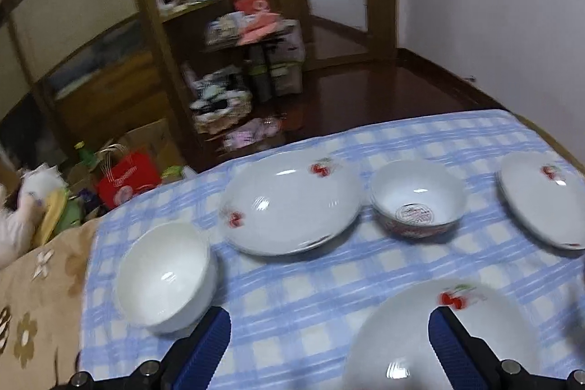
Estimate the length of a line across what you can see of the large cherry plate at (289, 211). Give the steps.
True size ≈ 18.4 cm
Opposite edges: (220, 223), (359, 183)
Size in pixels = √((359 - 220)² + (223 - 183)²) = 145 px
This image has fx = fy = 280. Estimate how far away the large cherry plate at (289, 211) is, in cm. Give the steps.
Distance from the camera = focal length · true size / size in pixels = 280 · 18.4 / 145 = 35.5 cm
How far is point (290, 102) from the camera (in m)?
1.400
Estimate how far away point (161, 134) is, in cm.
94.5
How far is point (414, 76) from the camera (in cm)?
165.8
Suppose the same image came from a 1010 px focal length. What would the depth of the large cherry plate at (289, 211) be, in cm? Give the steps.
Distance from the camera = focal length · true size / size in pixels = 1010 · 18.4 / 145 = 128.2 cm
